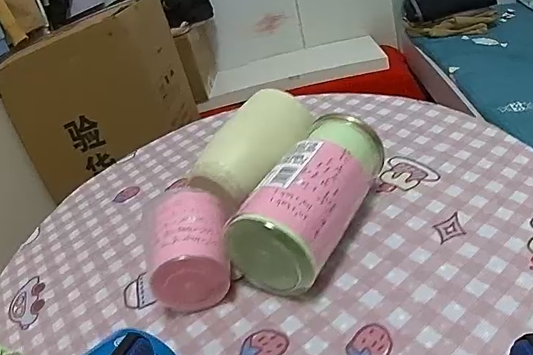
Tell me how long the pink cup is, end to end. Measure in cm. Reply in plain English. -> The longest side of the pink cup is approximately 8.7 cm.
Nearer to camera: the pink cup, or the cardboard box located at (194, 45)? Reply in plain English. -> Looking at the pink cup and the cardboard box located at (194, 45), the camera sits closer to the pink cup.
What is the true 3D distance from the pink cup located at (187, 261) to the cardboard box located at (194, 45), in cm? Reply in plain English. -> Measured in 3D, the distance from the pink cup located at (187, 261) to the cardboard box located at (194, 45) is 129.4 cm.
